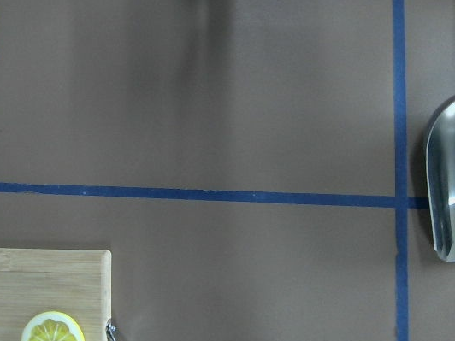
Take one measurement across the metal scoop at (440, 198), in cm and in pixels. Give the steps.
Physical span ≈ 12.6 cm
Opposite edges: (440, 107), (440, 257)
Span in the image = 257 − 107 = 150 px
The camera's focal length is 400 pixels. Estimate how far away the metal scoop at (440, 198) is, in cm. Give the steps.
Distance = focal length × physical span ÷ span in the image = 400 × 12.6 ÷ 150 = 33.6 cm
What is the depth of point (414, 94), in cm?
35.3
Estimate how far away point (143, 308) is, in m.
0.37
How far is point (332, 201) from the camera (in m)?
0.35
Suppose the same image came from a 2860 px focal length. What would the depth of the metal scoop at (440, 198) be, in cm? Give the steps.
Distance = focal length × physical span ÷ span in the image = 2860 × 12.6 ÷ 150 = 240.2 cm
